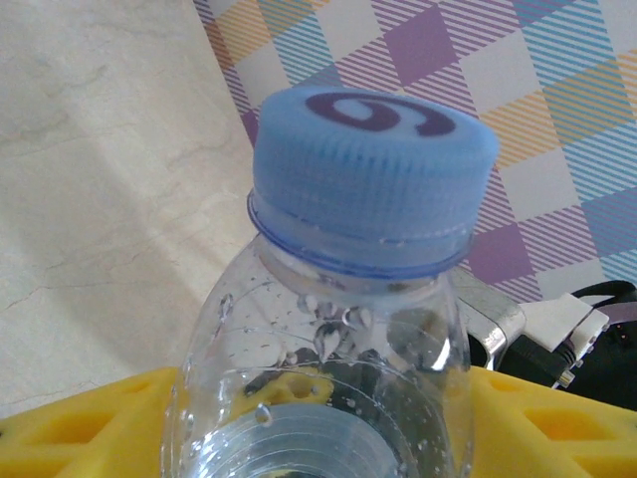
> Out of the surface at (167, 386) and the surface at (585, 190), which is closer in?
surface at (167, 386)
> I'm wondering how far the surface at (596, 422) is from the surface at (167, 386). Give it in metres. Number only.
0.079
> Depth of the surface at (427, 30) minus depth of the surface at (368, 385) in metres? Number only.
0.508
> What's the distance from my viewpoint to the surface at (321, 346) in metres? Number only.
0.079
